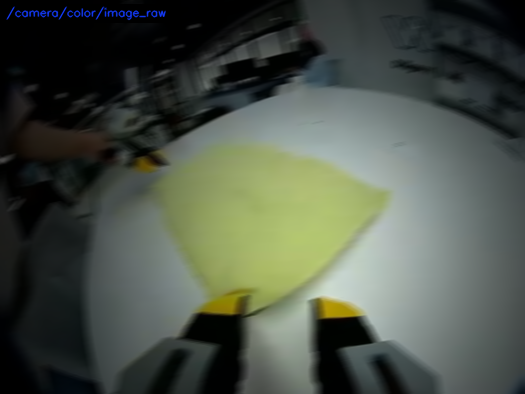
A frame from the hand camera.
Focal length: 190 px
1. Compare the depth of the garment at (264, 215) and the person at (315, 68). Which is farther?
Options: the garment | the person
the person
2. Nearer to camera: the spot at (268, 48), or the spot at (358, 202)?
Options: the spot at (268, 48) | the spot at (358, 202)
the spot at (358, 202)
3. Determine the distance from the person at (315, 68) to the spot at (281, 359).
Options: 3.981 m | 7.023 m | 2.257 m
2.257 m
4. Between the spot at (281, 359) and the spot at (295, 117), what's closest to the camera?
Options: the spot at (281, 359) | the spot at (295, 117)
the spot at (281, 359)
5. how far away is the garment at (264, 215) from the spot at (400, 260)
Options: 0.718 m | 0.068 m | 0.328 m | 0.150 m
0.150 m
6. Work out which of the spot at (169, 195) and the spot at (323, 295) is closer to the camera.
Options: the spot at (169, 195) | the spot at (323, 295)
the spot at (323, 295)
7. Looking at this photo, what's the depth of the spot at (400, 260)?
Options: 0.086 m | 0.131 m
0.131 m
